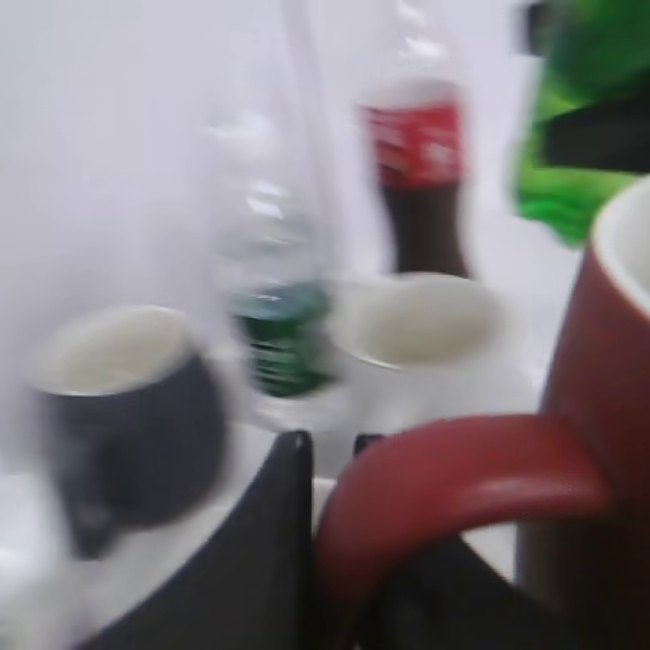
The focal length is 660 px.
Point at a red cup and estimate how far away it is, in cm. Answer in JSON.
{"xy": [584, 497], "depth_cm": 7.0}
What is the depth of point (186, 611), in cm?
6.7
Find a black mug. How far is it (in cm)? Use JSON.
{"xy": [100, 371], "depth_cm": 35.7}
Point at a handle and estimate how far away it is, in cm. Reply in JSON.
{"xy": [440, 497], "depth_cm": 6.9}
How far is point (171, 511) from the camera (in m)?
0.34
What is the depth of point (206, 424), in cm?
33.5
